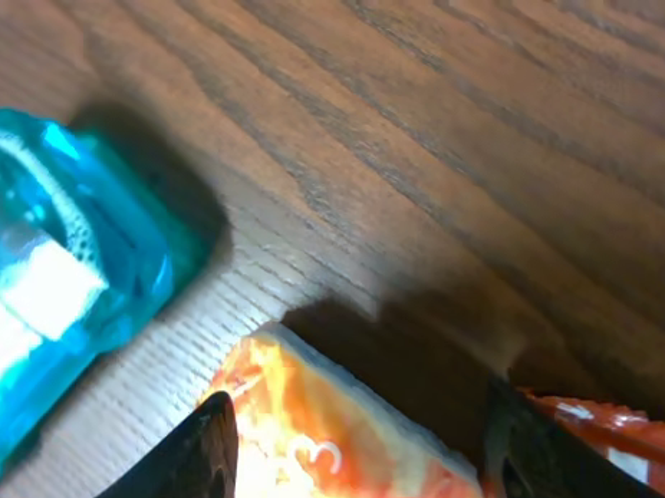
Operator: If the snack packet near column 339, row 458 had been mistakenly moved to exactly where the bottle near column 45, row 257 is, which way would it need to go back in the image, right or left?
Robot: right
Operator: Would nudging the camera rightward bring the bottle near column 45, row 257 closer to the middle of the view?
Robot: no
